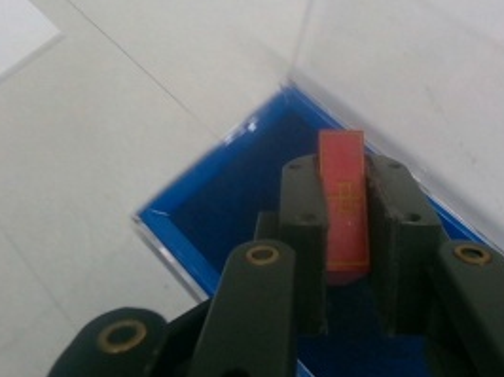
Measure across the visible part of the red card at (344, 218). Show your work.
Actual size ≈ 3.8 cm
Opposite edges: (340, 128), (348, 282)
Size in the image = √((348 - 340)² + (282 - 128)²) = 154 px
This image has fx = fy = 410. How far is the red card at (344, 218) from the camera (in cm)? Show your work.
Distance = focal length × actual size / size in the image = 410 × 3.8 / 154 = 10.1 cm
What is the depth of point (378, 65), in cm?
20.1
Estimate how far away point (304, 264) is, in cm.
7.9
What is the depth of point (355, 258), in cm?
9.0
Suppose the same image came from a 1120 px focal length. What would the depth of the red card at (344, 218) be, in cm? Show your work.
Distance = focal length × actual size / size in the image = 1120 × 3.8 / 154 = 27.6 cm
